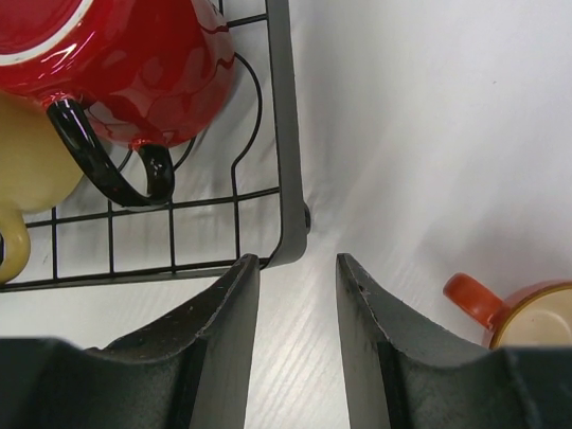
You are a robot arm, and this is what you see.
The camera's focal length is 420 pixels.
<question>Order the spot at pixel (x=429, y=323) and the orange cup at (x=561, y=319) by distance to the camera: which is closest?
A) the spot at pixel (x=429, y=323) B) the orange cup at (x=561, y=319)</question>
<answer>A) the spot at pixel (x=429, y=323)</answer>
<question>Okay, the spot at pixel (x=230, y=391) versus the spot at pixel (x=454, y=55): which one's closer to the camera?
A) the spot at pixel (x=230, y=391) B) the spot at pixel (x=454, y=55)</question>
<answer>A) the spot at pixel (x=230, y=391)</answer>
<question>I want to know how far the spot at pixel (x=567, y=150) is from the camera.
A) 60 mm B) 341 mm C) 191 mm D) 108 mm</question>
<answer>C) 191 mm</answer>
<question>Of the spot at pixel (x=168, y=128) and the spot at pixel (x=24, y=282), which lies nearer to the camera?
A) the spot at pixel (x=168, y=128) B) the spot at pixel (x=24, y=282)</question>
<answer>A) the spot at pixel (x=168, y=128)</answer>
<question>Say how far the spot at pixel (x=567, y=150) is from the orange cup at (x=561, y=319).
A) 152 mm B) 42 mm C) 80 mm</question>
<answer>C) 80 mm</answer>
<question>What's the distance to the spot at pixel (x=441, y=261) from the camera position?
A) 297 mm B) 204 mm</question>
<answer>B) 204 mm</answer>
